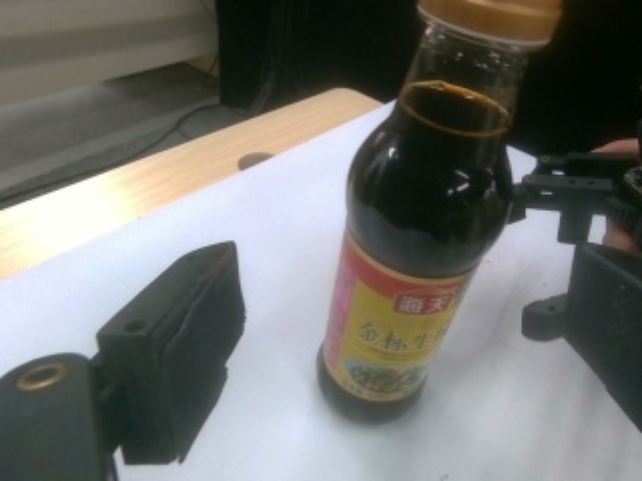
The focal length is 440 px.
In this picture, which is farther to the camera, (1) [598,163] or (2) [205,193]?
(2) [205,193]

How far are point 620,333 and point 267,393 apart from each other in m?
0.221

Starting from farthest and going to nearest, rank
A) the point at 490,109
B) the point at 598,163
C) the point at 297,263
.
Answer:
the point at 297,263, the point at 598,163, the point at 490,109

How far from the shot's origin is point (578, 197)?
9.30 inches

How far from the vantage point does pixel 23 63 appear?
1268 millimetres

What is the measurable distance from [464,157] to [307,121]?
44.6cm

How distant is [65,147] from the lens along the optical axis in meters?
1.574

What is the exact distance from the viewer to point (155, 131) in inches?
67.73

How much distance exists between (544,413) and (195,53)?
5.743ft

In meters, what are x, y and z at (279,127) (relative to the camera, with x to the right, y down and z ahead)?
(-0.050, -0.140, 0.545)

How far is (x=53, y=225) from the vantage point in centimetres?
38.1

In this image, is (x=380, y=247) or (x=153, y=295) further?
(x=380, y=247)

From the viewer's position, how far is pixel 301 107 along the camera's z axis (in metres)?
0.592

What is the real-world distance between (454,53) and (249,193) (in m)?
0.301

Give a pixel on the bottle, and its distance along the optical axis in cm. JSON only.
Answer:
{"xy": [418, 231], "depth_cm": 15.3}

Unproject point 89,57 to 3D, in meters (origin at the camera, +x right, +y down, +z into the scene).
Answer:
(-0.706, -0.563, 1.397)

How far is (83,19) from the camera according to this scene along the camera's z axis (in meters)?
1.332

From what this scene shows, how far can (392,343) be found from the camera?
195mm
